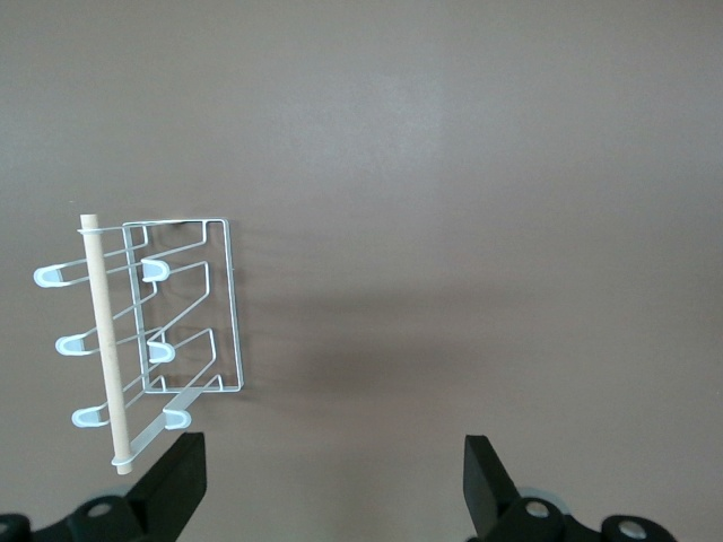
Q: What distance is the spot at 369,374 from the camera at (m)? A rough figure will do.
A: 0.58
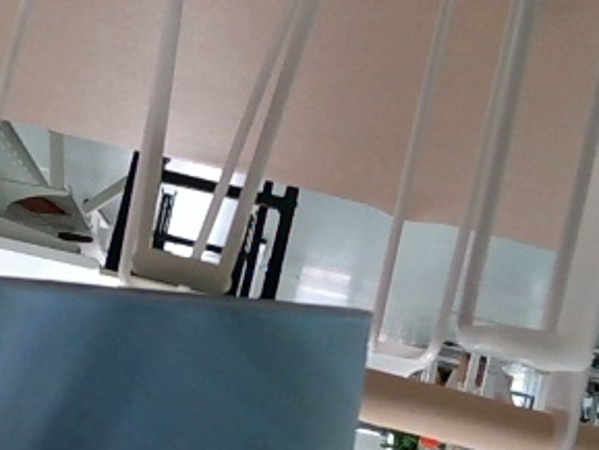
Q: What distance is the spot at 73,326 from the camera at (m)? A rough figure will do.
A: 0.10
